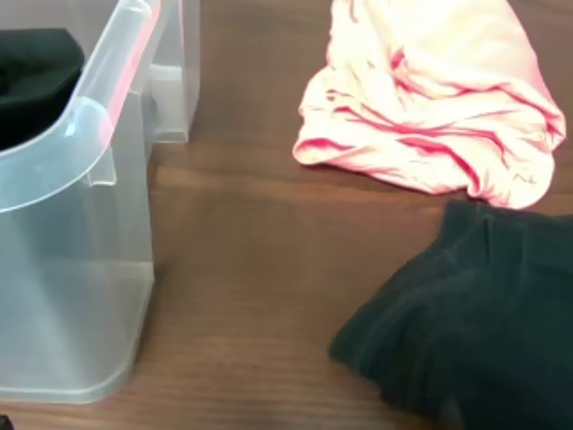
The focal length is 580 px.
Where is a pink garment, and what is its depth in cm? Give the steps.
Position in the image: (429, 109)
Edges: (326, 56), (559, 110)
Apparent span = sqrt((559 - 326)**2 + (110 - 56)**2) = 239 px
Physical span ~ 14.5 cm
Depth = focal length * physical span / apparent span = 580 * 14.5 / 239 = 35.2 cm
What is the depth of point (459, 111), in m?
0.319
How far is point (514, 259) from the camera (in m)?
0.255
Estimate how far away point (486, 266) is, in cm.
25.5
